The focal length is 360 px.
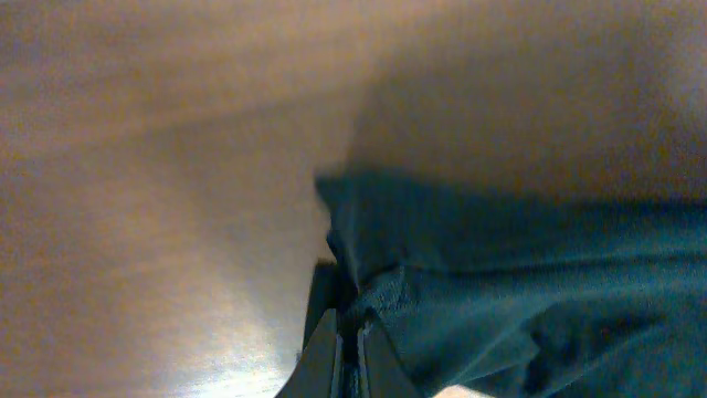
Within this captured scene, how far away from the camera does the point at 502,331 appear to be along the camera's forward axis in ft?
1.07

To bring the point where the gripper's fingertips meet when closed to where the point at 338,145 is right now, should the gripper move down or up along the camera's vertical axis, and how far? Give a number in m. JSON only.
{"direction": "up", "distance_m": 0.083}

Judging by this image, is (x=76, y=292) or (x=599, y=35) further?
(x=76, y=292)

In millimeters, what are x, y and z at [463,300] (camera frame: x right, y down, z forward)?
(96, 88, 316)

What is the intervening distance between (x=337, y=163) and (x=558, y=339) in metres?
0.27

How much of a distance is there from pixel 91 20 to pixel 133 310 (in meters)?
0.27

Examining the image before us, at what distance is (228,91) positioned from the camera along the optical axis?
326mm

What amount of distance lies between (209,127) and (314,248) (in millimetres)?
147

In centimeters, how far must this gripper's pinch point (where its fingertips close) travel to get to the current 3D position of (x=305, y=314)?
25.5

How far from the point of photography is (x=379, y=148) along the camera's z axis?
0.33 meters

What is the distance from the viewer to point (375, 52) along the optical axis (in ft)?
1.05

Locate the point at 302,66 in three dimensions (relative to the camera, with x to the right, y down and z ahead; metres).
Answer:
(-0.047, -0.120, 0.323)

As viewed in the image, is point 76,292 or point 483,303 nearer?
point 483,303

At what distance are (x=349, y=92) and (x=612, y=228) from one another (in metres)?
0.27

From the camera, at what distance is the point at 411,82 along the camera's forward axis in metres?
0.32

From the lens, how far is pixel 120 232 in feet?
1.10

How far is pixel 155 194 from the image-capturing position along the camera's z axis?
13.07 inches

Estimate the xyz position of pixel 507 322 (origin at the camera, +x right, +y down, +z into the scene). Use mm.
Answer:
(140, 111, 325)

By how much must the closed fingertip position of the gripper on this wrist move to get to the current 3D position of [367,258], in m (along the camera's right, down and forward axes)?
(0.013, 0.020, 0.235)

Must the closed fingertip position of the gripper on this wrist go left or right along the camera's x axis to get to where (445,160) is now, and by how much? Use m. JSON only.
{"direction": "right", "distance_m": 0.084}

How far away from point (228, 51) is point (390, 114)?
158mm

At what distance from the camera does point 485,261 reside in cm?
32.7

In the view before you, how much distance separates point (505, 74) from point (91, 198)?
0.40 meters

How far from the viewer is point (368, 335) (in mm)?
77
